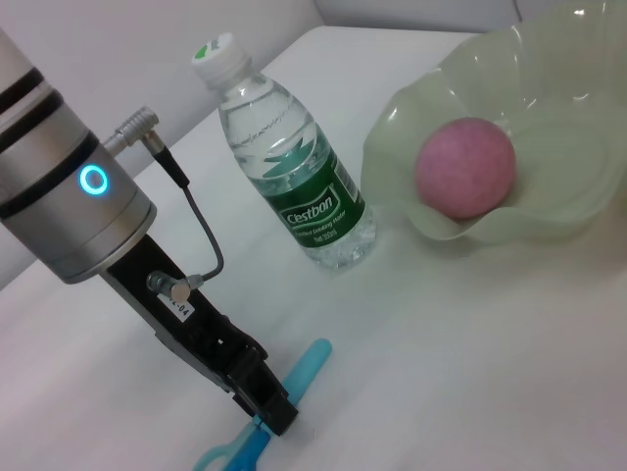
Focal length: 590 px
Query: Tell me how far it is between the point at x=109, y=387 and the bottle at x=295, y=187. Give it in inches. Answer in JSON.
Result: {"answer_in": 9.3}
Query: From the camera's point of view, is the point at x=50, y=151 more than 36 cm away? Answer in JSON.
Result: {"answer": false}
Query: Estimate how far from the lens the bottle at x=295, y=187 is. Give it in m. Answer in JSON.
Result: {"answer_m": 0.386}
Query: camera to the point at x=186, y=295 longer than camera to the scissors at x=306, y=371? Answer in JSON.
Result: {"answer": false}
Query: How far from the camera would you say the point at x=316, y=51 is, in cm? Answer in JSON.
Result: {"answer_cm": 77.3}
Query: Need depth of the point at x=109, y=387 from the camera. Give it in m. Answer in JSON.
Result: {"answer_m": 0.482}
